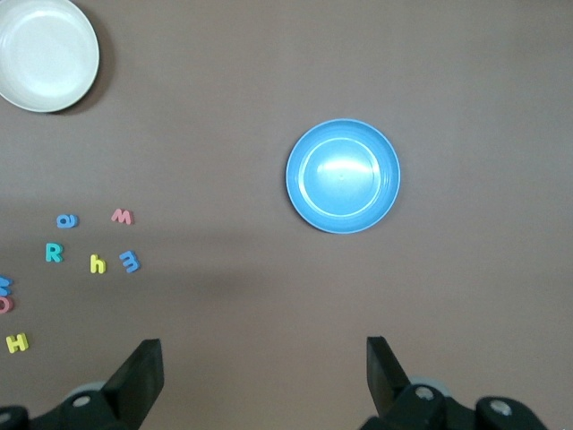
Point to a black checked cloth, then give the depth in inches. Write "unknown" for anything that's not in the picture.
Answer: unknown
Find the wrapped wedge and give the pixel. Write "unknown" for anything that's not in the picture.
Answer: unknown
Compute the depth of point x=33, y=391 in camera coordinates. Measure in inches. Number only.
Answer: 26
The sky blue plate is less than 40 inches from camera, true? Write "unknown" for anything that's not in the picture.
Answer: yes
